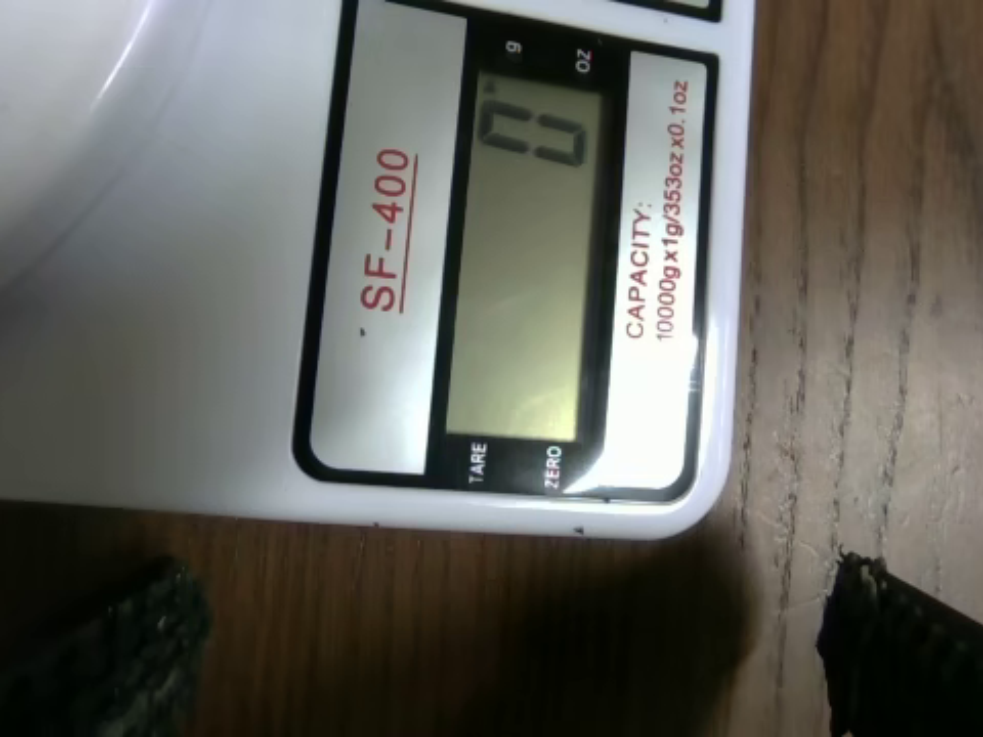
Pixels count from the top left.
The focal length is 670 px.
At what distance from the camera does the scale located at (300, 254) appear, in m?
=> Around 0.089 m.
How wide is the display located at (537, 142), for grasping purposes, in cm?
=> Around 1.9 cm.
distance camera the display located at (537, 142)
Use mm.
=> Around 97 mm.
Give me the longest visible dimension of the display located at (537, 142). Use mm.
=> Around 52 mm.
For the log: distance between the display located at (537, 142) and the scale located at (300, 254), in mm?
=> Around 38 mm.
